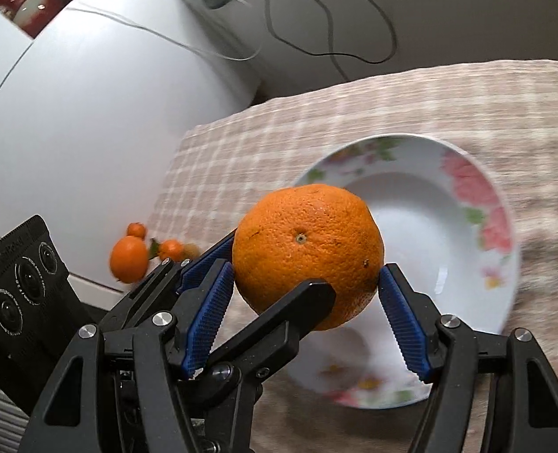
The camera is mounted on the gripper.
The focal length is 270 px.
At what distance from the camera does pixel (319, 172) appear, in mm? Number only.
206
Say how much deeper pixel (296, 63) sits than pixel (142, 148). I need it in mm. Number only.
89
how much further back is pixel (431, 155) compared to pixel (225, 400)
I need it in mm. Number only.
80
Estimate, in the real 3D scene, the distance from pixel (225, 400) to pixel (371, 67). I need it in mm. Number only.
630
